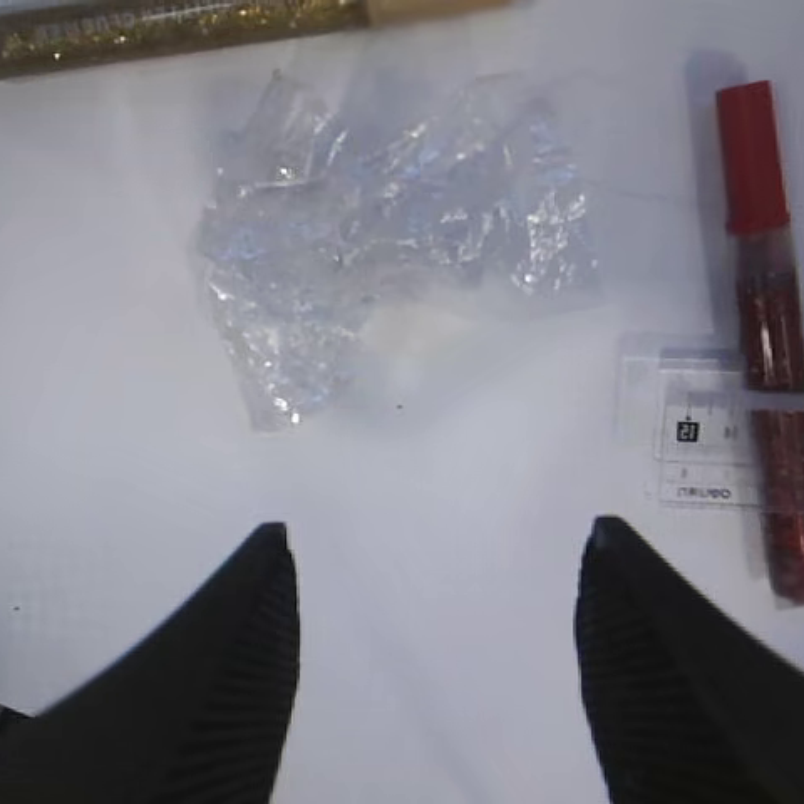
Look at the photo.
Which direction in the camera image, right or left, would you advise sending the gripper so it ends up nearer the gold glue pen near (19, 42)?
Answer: Left.
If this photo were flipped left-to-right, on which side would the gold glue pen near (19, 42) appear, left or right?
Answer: Right.
